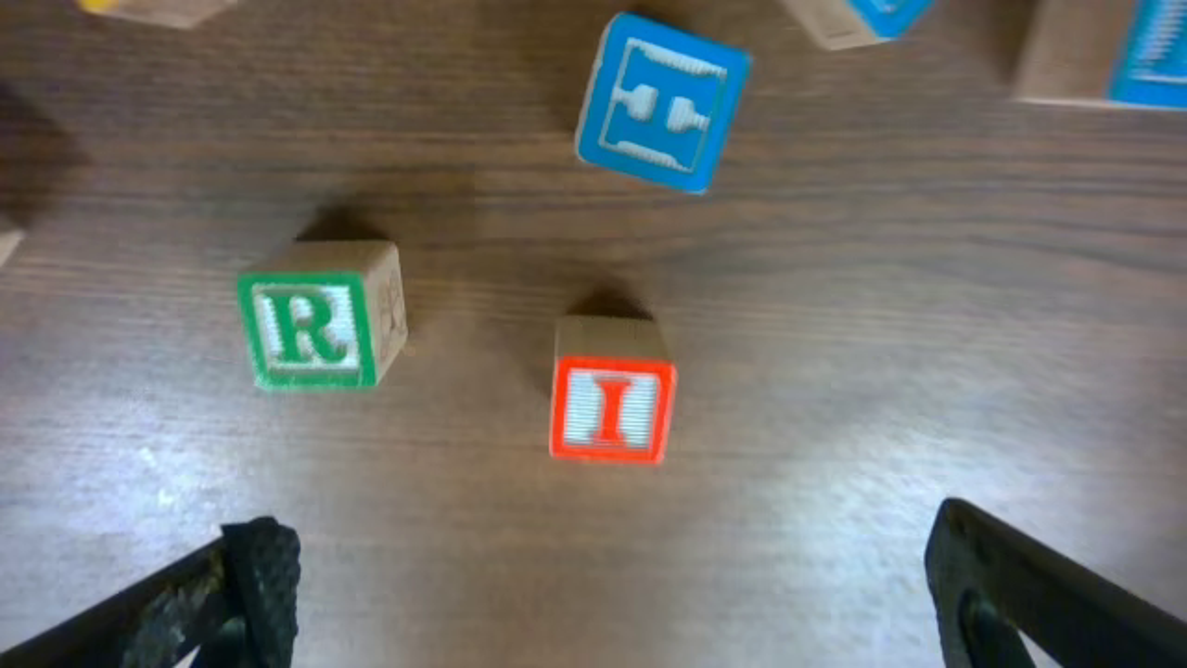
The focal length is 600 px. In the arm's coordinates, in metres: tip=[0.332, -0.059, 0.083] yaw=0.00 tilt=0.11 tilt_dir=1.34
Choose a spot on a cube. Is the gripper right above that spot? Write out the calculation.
Cube: at (616, 370)
Going straight down, the gripper lands at: (584, 389)
Gap right in the picture ≈ 0.007 m
Gap up in the picture ≈ 0.005 m
Picture right, in the arm's axes = (cos(yaw), sin(yaw)) = (cos(0.00), sin(0.00)) = (1.000, 0.000)
Picture up, in the arm's axes = (-sin(yaw), cos(yaw)) = (0.000, 1.000)
Move = gap right · picture right + gap up · picture up = 0.007 · (1.000, 0.000) + 0.005 · (0.000, 1.000) = (0.007, 0.005) m
Target = tip + move = (0.332, -0.059) + (0.007, 0.005) = (0.339, -0.054) m
Length of the move = √(0.007² + 0.005²) = 0.009 m
Lined up (within 0.02 m)? 0.009 < 0.02, so yes
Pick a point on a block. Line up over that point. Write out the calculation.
Block: at (670, 77)
Going straight down, the gripper lands at: (584, 389)
Gap right in the picture ≈ 0.017 m
Gap up in the picture ≈ 0.072 m
Picture right, in the arm's axes = (cos(yaw), sin(yaw)) = (cos(0.00), sin(0.00)) = (1.000, 0.000)
Picture up, in the arm's axes = (-sin(yaw), cos(yaw)) = (0.000, 1.000)
Move = gap right · picture right + gap up · picture up = 0.017 · (1.000, 0.000) + 0.072 · (0.000, 1.000) = (0.017, 0.072) m
Target = tip + move = (0.332, -0.059) + (0.017, 0.072) = (0.349, 0.013) m
Length of the move = √(0.017² + 0.072²) = 0.074 m
Lined up to begin with (within 0.02 m)? 0.074 ≥ 0.02, so no
